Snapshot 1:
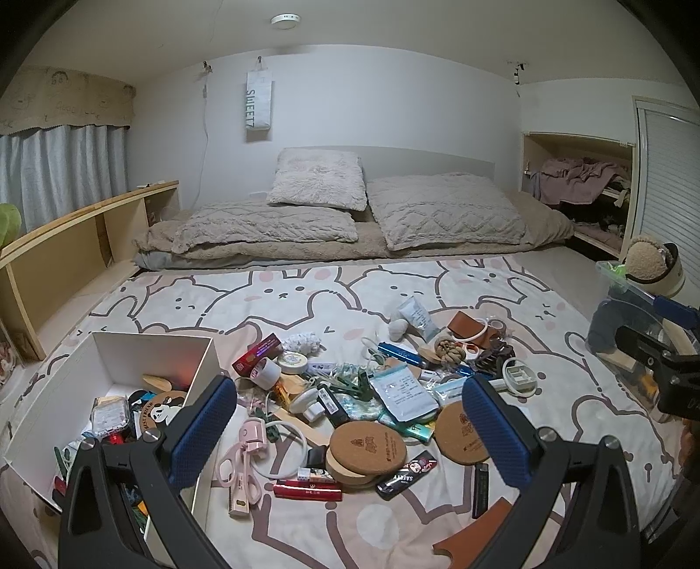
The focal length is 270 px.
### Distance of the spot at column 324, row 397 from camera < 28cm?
No.

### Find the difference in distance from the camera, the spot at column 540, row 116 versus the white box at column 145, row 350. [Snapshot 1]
61.4cm.

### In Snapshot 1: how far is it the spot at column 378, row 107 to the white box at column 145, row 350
132.7cm.

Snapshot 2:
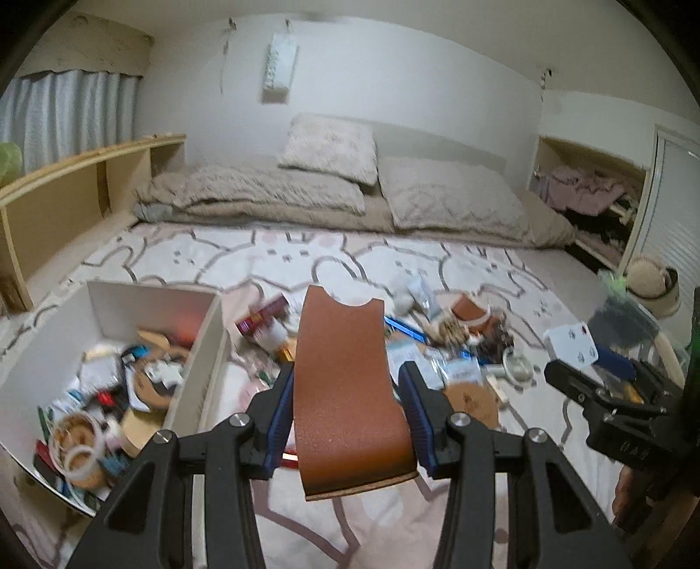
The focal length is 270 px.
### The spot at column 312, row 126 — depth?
92.8cm.

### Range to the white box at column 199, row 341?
25.2cm.

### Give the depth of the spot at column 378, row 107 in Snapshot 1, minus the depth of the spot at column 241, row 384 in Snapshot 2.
70.5cm.

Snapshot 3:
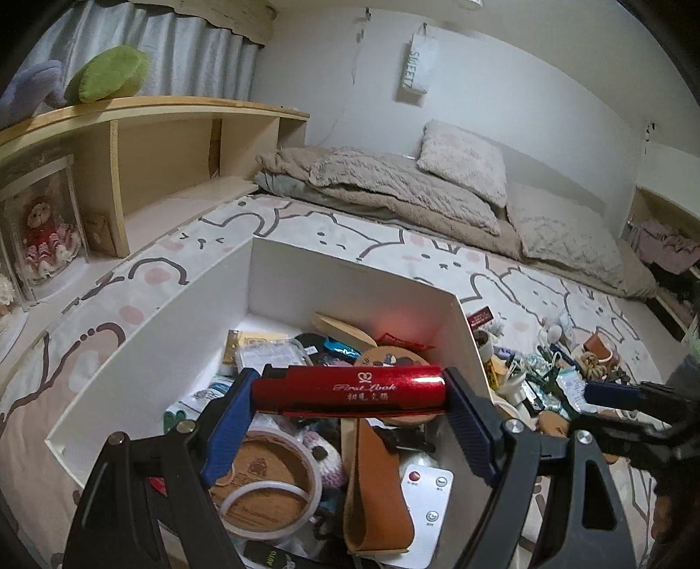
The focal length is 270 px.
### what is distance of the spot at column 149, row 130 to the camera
48.6cm.

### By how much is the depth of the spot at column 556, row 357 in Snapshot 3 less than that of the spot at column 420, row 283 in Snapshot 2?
18.5cm.

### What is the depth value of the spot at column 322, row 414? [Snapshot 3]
10.3cm.

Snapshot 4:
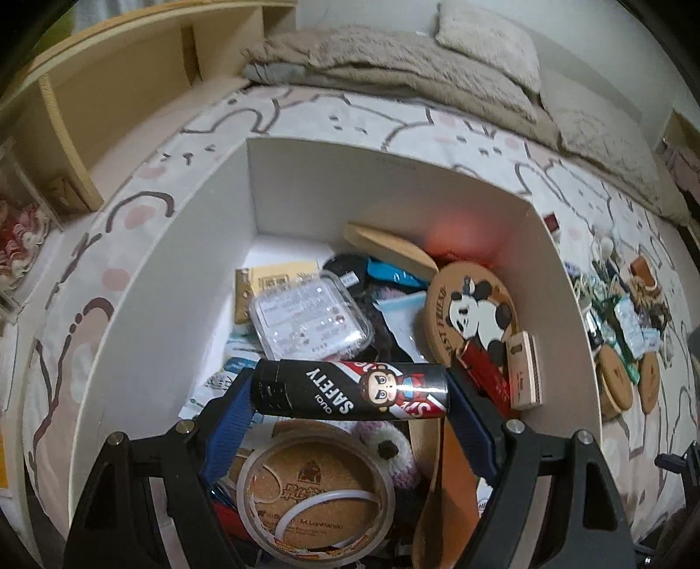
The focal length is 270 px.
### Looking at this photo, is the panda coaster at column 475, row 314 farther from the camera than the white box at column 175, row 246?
Yes.

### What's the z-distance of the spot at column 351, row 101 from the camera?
50.0cm.

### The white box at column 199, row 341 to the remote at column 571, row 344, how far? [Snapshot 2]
34.7cm.

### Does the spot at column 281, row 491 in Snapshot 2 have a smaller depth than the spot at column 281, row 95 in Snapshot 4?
Yes.

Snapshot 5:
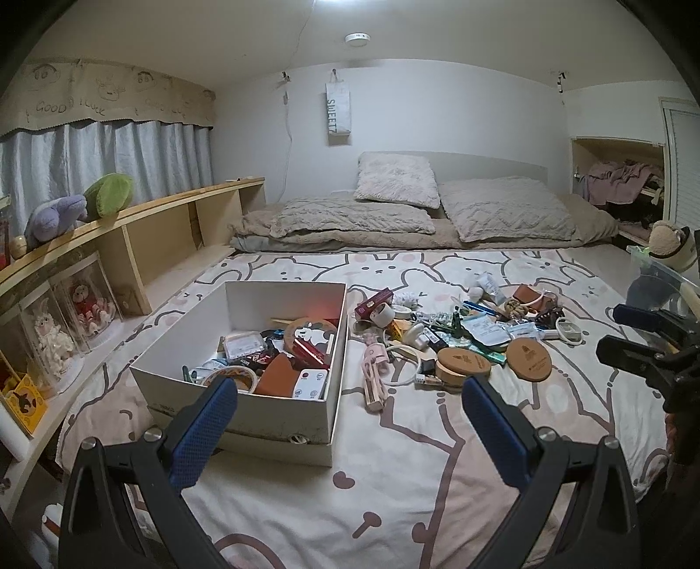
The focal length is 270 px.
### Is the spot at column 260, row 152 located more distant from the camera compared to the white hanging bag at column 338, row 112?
Yes.

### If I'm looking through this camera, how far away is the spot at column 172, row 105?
81.6cm.

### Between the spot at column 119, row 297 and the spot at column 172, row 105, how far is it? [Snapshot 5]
99.3cm.

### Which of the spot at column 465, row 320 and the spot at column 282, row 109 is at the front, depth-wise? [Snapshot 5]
The spot at column 465, row 320.

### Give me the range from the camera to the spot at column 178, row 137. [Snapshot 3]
62.2cm.

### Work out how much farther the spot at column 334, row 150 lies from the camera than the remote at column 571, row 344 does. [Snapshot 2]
76.4cm.

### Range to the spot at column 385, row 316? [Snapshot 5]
51.9cm.

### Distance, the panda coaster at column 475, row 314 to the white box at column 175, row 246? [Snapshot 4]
20.7cm.

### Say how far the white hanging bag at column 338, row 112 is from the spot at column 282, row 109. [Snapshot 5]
34.1cm.

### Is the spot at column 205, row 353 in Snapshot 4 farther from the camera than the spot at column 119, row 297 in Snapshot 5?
No.

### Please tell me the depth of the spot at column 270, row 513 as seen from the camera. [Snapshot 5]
21.4cm.

